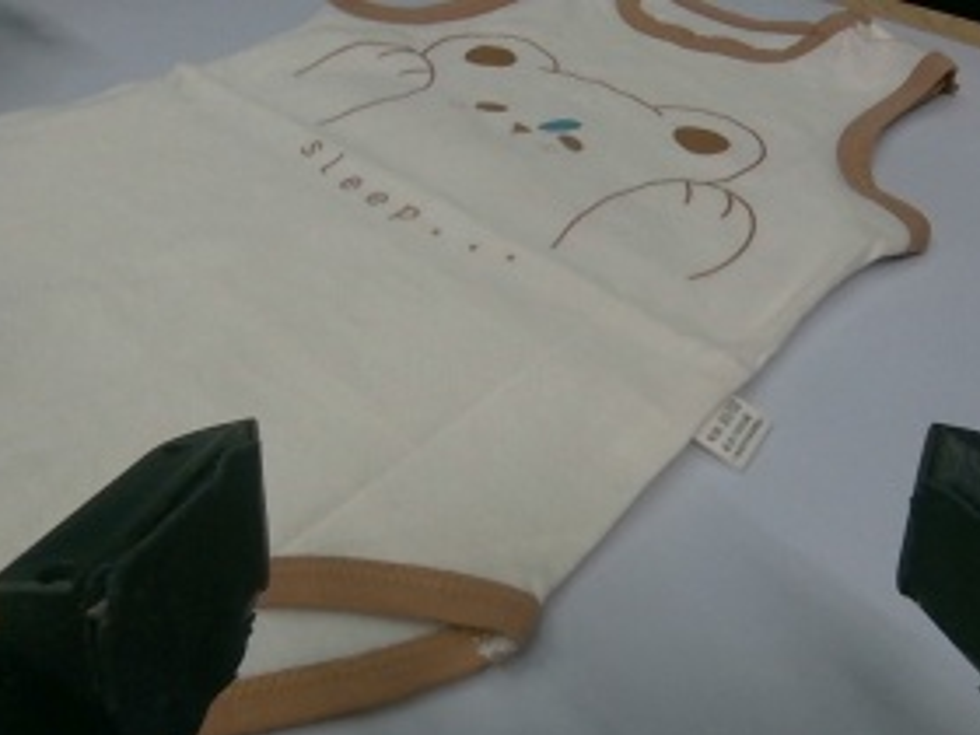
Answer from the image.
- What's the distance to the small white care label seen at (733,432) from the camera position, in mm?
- From the lens, the small white care label seen at (733,432) is about 181 millimetres away.
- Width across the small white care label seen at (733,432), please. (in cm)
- The width of the small white care label seen at (733,432) is 1.3 centimetres.
